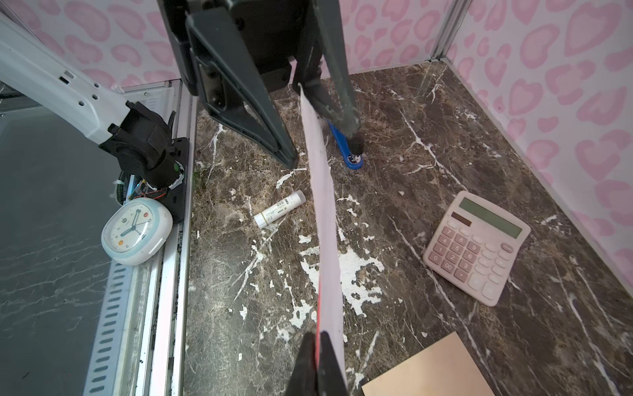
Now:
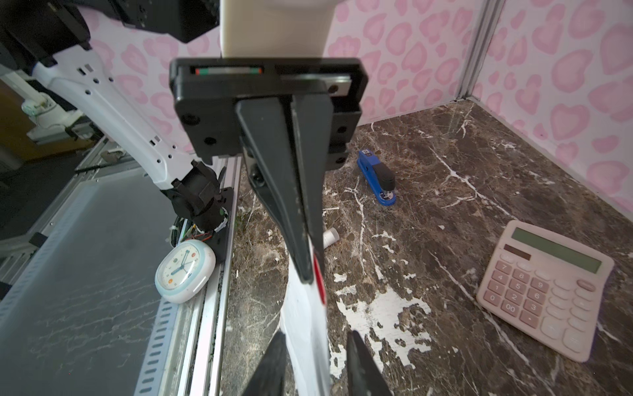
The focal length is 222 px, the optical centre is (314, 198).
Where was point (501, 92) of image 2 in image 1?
[473, 57]
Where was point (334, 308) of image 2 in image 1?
[298, 267]
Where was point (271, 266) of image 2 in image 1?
[234, 226]
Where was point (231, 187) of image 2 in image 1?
[186, 138]
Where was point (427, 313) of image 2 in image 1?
[381, 270]
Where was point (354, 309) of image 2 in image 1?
[317, 268]
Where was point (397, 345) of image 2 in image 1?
[353, 298]
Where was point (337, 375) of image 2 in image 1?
[299, 325]
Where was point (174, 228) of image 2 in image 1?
[119, 182]
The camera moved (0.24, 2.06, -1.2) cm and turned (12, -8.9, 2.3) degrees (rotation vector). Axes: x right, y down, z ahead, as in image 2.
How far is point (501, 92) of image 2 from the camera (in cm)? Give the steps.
In image 1: (473, 57)
Lens distortion: small, but non-square pixels can throw off triangulation
Depth by eye ≈ 60.3 cm
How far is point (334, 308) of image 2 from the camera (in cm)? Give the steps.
In image 1: (298, 267)
Lens distortion: small, but non-square pixels can throw off triangulation
Depth by eye ≈ 36.1 cm
